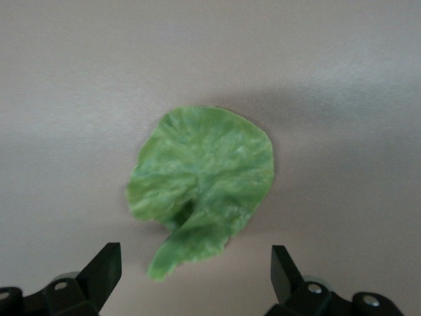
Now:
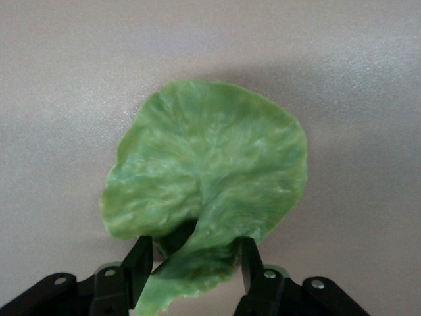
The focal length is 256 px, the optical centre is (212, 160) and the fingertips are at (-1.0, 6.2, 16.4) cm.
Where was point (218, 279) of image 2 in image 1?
[210, 250]
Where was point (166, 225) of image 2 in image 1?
[173, 209]
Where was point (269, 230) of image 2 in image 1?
[249, 213]
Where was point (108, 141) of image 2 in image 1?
[132, 147]
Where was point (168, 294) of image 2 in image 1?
[173, 260]
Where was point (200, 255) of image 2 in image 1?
[197, 230]
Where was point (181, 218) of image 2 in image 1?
[184, 204]
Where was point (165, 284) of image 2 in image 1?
[171, 252]
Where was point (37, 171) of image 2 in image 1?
[78, 169]
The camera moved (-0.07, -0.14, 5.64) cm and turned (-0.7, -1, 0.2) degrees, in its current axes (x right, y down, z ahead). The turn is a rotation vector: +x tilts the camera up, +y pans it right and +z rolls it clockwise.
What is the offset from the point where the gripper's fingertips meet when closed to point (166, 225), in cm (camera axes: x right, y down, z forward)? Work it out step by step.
Match in image 1: (173, 209)
Lens distortion: small
With the camera's turn undone = (173, 209) rotated by (0.7, 1, -0.2) degrees = (178, 206)
Shift in y = 206 - 225 = -19 px
Pixels from centre = 206 - 160 = 46 px
Depth = (focal length * move down - pixels from centre * move ahead) / shift = (256 * (-0.14) - 46 * 5.64) / (-19) = (-35.84 - 259.44) / (-19) = -295.28 / (-19) = 15.5 cm
Right of the camera = (x - centre x) * depth / focal length = (166 - 212) * 15.5 / 256 = -2.8 cm
Down from the camera = (y - centre y) * depth / focal length = (225 - 160) * 15.5 / 256 = 3.9 cm
From the fingertips = (right, down, depth) - fingertips = (-2.8, 3.9, 15.5) - (-1.0, 6.2, 16.4) = (-1.8, -2.3, -0.9) cm
Would closing now pinch that exact spot? no
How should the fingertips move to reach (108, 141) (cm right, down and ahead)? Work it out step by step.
Match in image 1: (132, 147)
Lens distortion: small
With the camera's turn undone = (132, 147) rotated by (0.7, 1, -0.2) degrees = (137, 144)
Shift in x = 137 - 108 = 29 px
Pixels from centre = 137 - 212 = -75 px
Depth = (focal length * move right - pixels from centre * move ahead) / shift = (256 * (-0.07) - (-75) * 5.64) / 29 = (-17.92 - (-423)) / 29 = 405.08 / 29 = 14.0 cm
Right of the camera = (x - centre x) * depth / focal length = (108 - 212) * 14.0 / 256 = -5.7 cm
Down from the camera = (y - centre y) * depth / focal length = (141 - 160) * 14.0 / 256 = -1.0 cm
From the fingertips = (right, down, depth) - fingertips = (-5.7, -1.0, 14.0) - (-1.0, 6.2, 16.4) = (-4.7, -7.2, -2.4) cm
Would closing now pinch that exact spot? no
